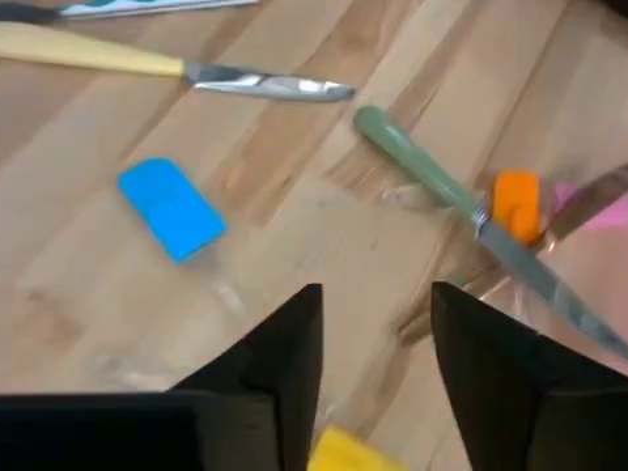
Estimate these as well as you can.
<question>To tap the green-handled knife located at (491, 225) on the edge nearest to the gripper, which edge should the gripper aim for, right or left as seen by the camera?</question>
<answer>Left</answer>
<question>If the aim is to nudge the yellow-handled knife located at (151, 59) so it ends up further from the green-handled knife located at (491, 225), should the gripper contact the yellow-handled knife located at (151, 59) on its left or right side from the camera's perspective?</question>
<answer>Right</answer>
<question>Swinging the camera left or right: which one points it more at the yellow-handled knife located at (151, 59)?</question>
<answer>Left</answer>
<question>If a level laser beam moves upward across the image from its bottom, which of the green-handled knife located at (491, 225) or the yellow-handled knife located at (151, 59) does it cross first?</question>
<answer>The green-handled knife</answer>
